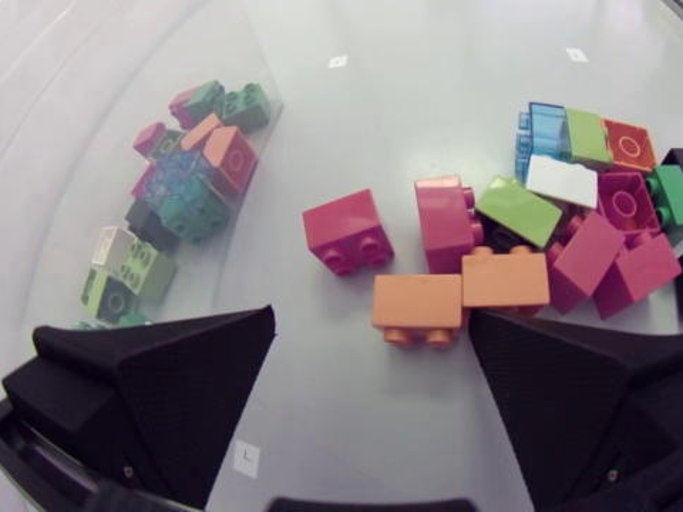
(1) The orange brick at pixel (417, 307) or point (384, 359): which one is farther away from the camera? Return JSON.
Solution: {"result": "point (384, 359)"}
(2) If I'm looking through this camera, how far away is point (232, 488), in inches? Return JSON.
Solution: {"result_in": 5.2}
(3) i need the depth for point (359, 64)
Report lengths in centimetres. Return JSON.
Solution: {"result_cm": 22.1}
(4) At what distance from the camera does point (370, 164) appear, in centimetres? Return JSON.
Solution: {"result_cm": 17.8}
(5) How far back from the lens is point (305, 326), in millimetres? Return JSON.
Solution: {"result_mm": 154}
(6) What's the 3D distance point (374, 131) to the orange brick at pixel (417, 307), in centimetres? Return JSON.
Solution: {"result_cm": 12.3}
